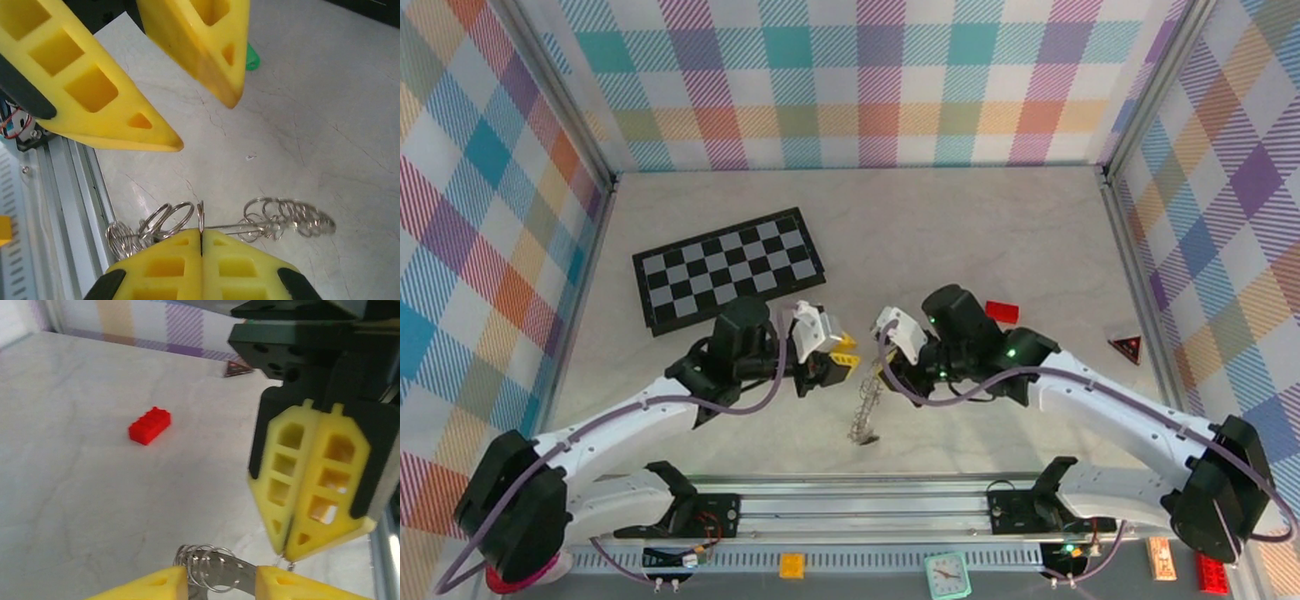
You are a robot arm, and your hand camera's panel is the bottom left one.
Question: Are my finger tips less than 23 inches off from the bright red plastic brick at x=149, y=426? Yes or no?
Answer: yes

